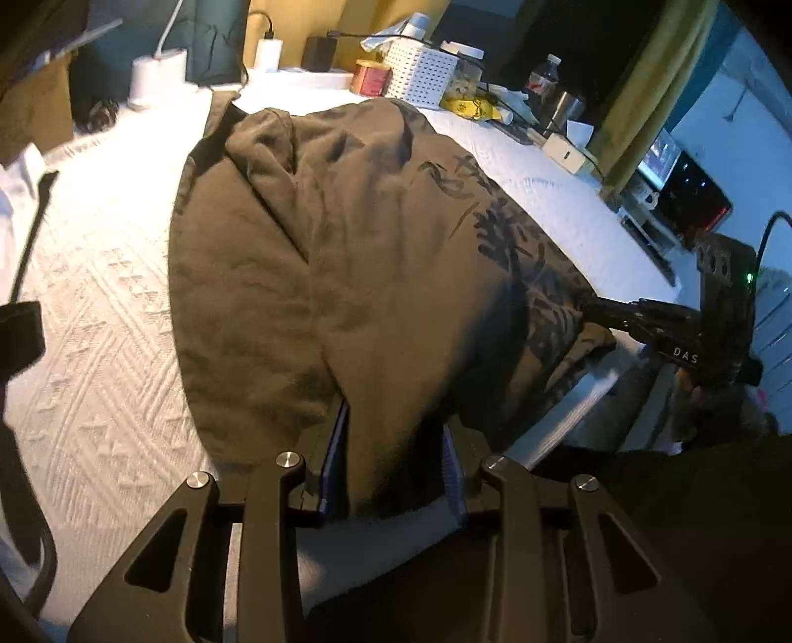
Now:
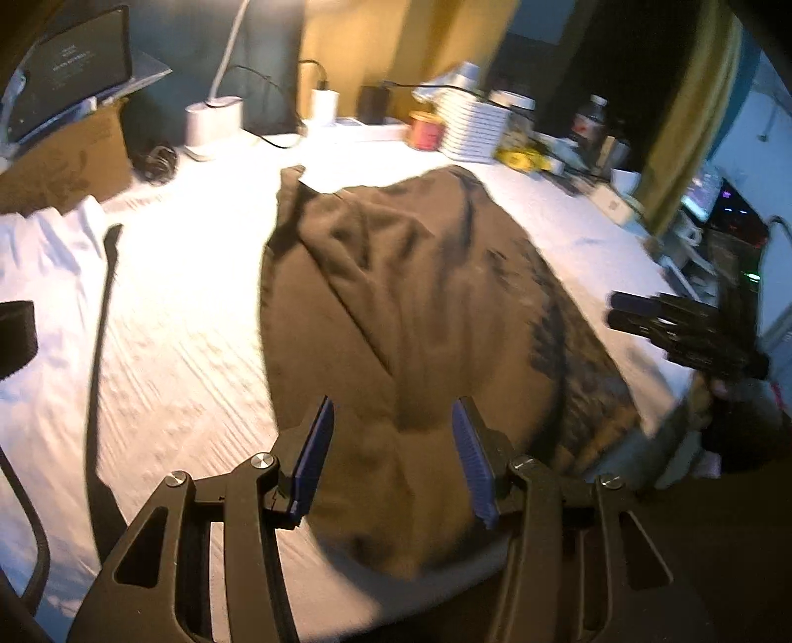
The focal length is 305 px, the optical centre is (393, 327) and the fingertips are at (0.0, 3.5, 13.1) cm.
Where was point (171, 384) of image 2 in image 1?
[77, 305]
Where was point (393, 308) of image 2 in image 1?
[316, 203]
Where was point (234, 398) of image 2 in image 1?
[137, 310]
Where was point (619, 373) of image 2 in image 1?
[589, 285]
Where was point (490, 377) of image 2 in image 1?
[428, 262]
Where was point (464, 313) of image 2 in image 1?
[397, 209]
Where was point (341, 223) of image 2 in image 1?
[269, 131]
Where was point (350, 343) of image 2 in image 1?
[266, 237]
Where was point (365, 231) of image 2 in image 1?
[293, 139]
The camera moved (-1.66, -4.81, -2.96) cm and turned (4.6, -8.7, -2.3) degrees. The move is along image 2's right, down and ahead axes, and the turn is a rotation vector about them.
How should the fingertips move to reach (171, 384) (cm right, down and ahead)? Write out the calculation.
In image 1: (77, 305)
Lens distortion: too large to triangulate
Depth ≈ 15.5 cm
Right of the camera ≈ -14.3 cm
Down from the camera ≈ 3.6 cm
From the fingertips = (right, down, depth) - fingertips = (-14.3, 3.6, 15.5) - (0.0, 3.5, 13.1) = (-14.3, 0.1, 2.4) cm
Between the fingers? no
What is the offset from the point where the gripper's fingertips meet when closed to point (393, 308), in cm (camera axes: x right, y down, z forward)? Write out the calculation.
In image 1: (316, 203)
Lens distortion: too large to triangulate
Depth ≈ 21.1 cm
Right of the camera = (x - centre x) · depth / focal length = (393 - 393) · 21.1 / 305 = 0.0 cm
Down from the camera = (y - centre y) · depth / focal length = (308 - 327) · 21.1 / 305 = -1.3 cm
From the fingertips = (right, down, depth) - fingertips = (0.0, -1.3, 21.1) - (0.0, 3.5, 13.1) = (0.0, -4.8, 8.0) cm
Between the fingers? no
